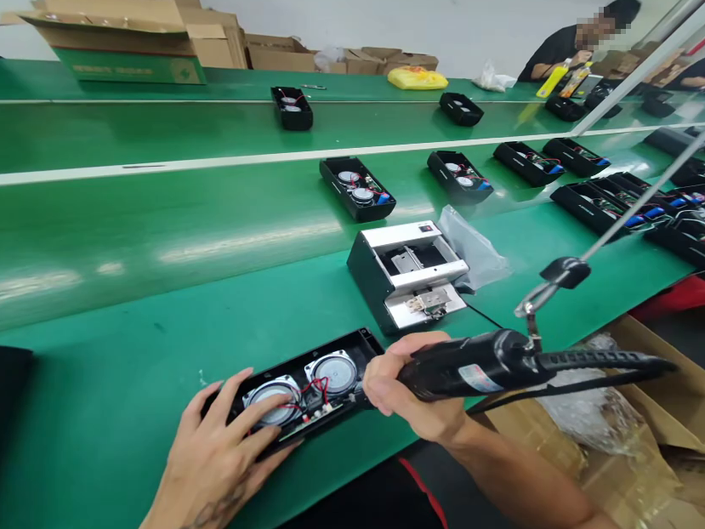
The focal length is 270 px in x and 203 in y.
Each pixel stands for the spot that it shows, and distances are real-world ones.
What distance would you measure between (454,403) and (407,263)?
0.768 ft

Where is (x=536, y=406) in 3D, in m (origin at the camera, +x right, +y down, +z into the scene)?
(0.567, 0.578, 0.816)

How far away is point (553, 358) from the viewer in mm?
132

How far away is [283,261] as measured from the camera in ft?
1.70

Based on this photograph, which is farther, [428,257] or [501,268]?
[428,257]

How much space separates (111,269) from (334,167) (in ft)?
1.68

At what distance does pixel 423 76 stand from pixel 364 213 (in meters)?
1.15

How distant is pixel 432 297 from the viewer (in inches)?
14.85

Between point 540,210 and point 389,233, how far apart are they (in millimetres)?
583

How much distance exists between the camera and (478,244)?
0.35 metres

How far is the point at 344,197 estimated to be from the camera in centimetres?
57.6

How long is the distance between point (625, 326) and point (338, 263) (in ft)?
4.10

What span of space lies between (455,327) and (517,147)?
0.83m

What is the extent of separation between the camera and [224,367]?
1.297ft

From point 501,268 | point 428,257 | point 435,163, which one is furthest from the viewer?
point 435,163

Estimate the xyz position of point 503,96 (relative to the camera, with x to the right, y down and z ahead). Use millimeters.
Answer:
(829, -1226, 1344)

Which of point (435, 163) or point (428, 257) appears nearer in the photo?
point (428, 257)

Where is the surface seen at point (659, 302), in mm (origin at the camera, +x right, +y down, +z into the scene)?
(1408, 231, 1136)

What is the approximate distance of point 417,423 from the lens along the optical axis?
19.3cm

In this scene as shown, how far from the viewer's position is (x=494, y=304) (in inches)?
20.05

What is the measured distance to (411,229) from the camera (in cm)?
39.4

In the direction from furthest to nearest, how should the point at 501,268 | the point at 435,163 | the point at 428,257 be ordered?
the point at 435,163, the point at 428,257, the point at 501,268
